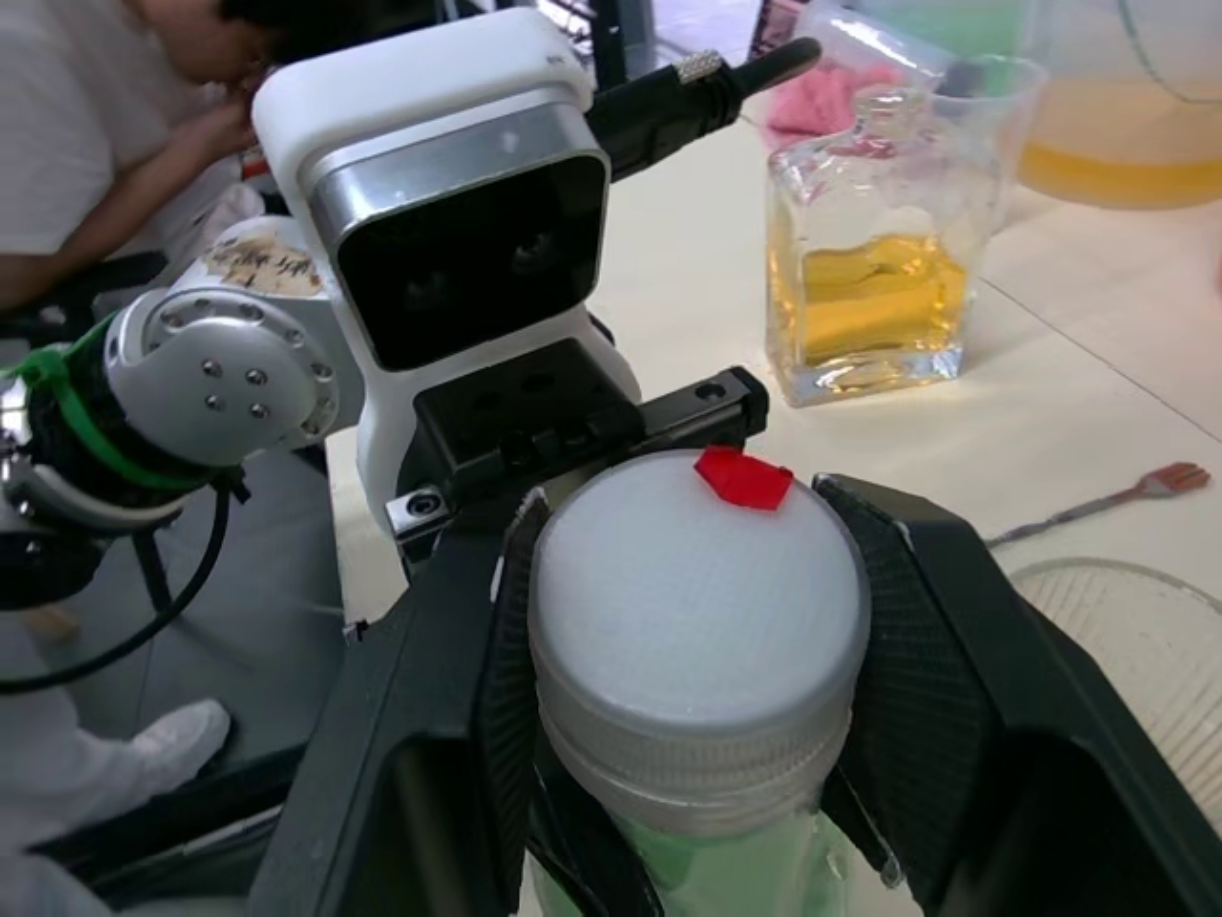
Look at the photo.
How big is the bottle at pixel (881, 209) along its longest side (cm)? A rough figure will do. Number only. 14
Depth estimate for the small white cap, please. Measure in cm. A rough figure will do. Number only. 7
Quick check: width of the small white cap (cm)? A rough figure will do. Number only. 3
What's the actual width across the bottle at pixel (881, 209) (cm)? A rough figure will do. Number only. 10
